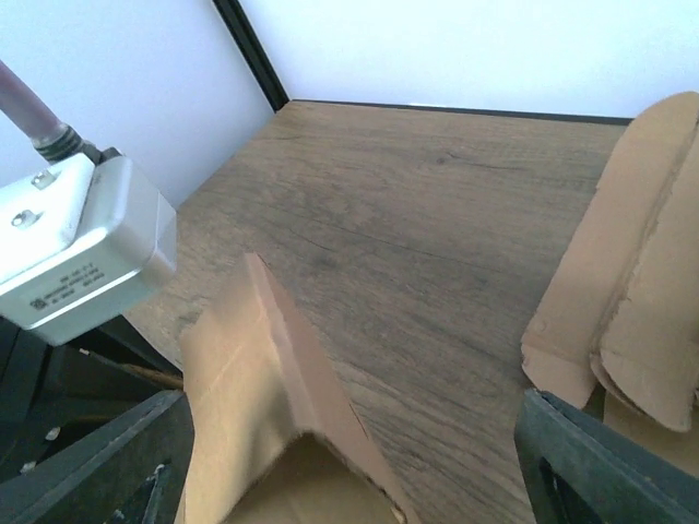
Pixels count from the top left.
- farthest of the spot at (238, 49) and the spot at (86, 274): spot at (238, 49)
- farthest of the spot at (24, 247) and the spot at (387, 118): spot at (387, 118)
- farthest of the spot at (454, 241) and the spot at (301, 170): spot at (301, 170)
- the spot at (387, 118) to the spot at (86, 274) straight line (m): 0.58
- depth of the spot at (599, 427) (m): 0.07
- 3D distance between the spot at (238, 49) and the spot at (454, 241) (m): 0.58
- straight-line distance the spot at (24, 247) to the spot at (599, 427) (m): 0.13
